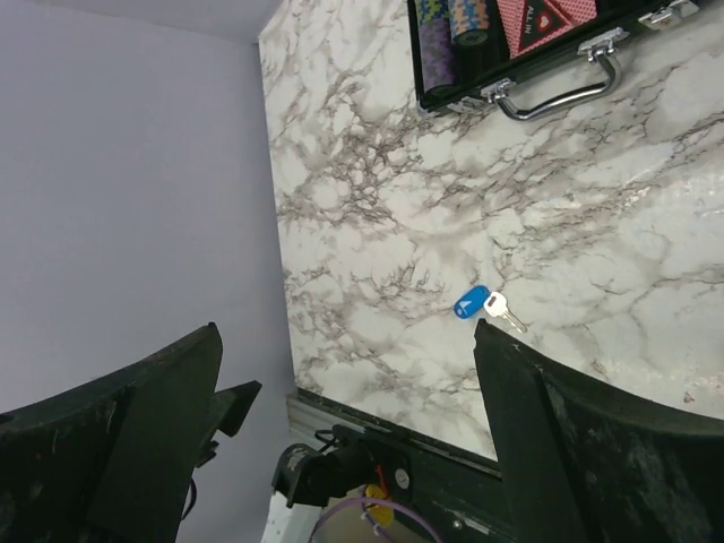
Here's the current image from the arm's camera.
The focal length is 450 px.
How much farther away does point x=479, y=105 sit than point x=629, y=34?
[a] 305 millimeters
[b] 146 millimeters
b
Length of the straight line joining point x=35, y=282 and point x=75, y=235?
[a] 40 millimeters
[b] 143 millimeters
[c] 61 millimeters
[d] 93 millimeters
d
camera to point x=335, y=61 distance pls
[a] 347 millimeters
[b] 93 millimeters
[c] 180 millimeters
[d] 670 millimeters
d
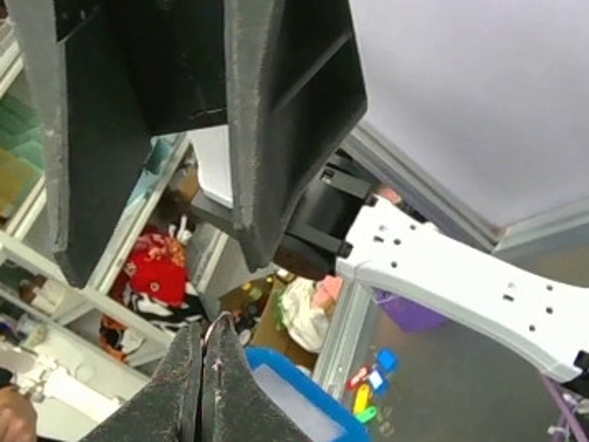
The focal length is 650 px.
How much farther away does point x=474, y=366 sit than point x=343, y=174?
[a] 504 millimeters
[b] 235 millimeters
b
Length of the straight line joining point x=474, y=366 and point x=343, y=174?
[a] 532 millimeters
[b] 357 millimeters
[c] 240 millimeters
b
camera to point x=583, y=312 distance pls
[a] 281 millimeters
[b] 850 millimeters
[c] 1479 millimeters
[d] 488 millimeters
d
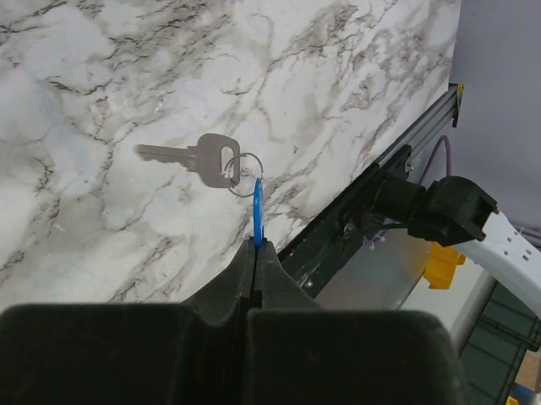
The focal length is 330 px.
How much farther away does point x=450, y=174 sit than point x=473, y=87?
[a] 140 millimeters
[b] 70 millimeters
a
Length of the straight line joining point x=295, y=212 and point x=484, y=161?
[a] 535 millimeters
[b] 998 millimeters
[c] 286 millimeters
a
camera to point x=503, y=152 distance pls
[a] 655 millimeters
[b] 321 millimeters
a
